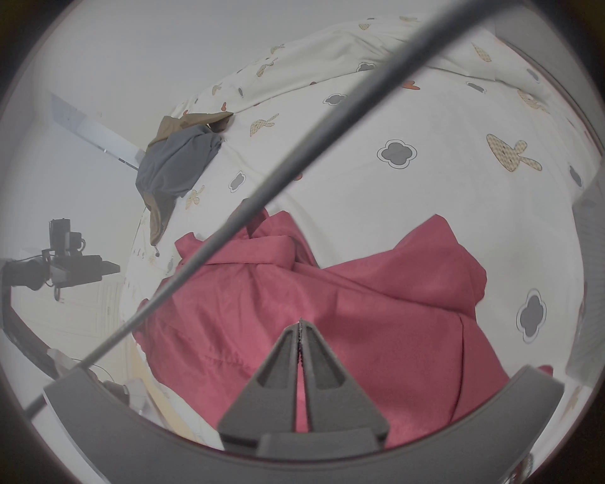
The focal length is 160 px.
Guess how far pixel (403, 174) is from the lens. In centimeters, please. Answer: 15.6
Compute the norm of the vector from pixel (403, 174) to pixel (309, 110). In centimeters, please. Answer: 24.3
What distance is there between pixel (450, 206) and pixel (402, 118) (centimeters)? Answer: 14.9
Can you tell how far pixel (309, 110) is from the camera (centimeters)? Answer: 27.3
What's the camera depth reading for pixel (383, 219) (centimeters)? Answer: 15.4
